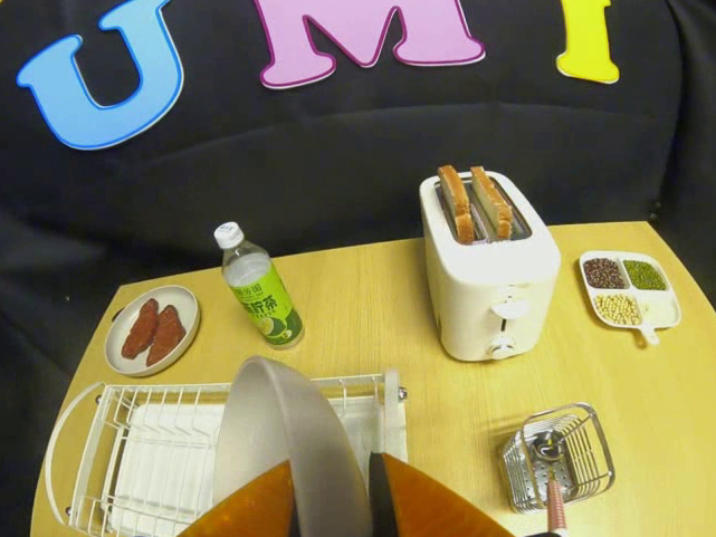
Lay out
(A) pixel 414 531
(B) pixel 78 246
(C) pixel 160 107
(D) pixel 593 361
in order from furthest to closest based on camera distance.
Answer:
(B) pixel 78 246 → (C) pixel 160 107 → (D) pixel 593 361 → (A) pixel 414 531

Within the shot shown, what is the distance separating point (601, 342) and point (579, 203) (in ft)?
1.41

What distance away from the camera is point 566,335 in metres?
0.41

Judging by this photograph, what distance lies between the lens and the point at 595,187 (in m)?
0.65

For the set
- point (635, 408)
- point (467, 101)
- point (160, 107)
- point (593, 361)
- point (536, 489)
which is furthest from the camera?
point (467, 101)

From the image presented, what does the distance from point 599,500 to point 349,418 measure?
0.30 m

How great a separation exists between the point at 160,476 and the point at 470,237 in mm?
474

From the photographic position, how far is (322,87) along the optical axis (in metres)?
0.49

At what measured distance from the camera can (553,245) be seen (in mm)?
326

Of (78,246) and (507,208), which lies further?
(78,246)

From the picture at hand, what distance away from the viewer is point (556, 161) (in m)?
0.61

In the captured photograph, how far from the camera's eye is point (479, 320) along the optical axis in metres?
0.35

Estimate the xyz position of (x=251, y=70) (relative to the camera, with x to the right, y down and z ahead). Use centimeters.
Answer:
(-15.0, -34.2, 45.1)

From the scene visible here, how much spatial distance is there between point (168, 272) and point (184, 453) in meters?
0.48

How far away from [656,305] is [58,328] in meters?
1.25

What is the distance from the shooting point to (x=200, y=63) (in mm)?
424

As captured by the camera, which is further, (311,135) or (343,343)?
(311,135)

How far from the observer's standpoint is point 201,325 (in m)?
0.53

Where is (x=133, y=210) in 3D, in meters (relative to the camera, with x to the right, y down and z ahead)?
(-0.416, -0.140, 0.589)

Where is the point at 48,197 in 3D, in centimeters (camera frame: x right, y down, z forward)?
(-60.4, -19.4, 51.9)

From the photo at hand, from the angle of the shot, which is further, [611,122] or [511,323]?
[611,122]

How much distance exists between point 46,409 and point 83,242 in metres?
0.52

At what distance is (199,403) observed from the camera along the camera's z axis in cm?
40.0
